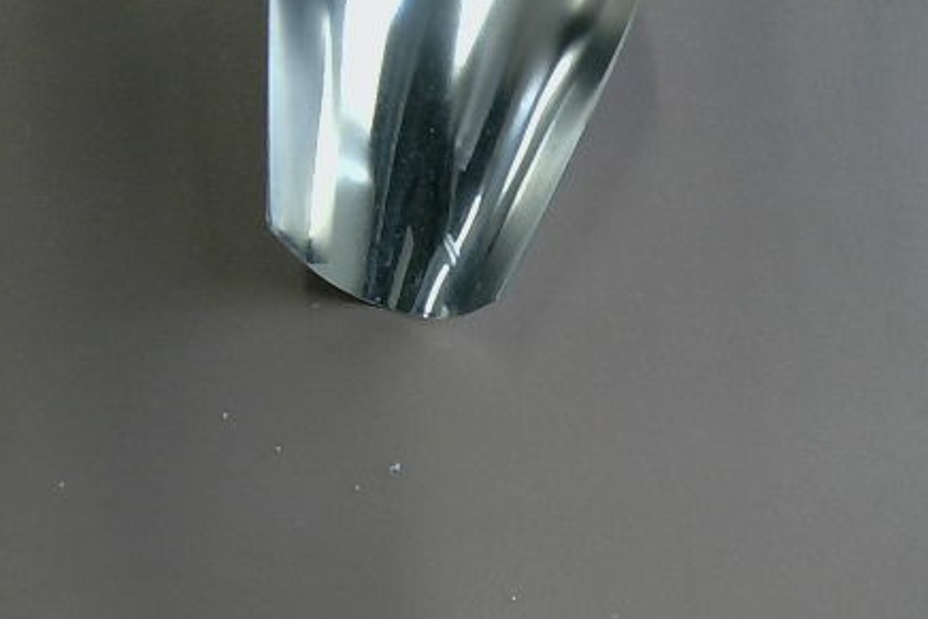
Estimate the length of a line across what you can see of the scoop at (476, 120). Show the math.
Real size ≈ 8.8 cm
Opposite edges: (269, 120), (588, 120)
Size in the image = 588 − 269 = 319 px
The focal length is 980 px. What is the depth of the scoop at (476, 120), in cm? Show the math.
Distance from the camera = focal length × real size / size in the image = 980 × 8.8 / 319 = 27.0 cm
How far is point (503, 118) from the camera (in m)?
0.277
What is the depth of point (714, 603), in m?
0.301
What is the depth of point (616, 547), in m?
0.300
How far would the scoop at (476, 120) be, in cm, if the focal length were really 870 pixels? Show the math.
Distance from the camera = focal length × real size / size in the image = 870 × 8.8 / 319 = 24.0 cm
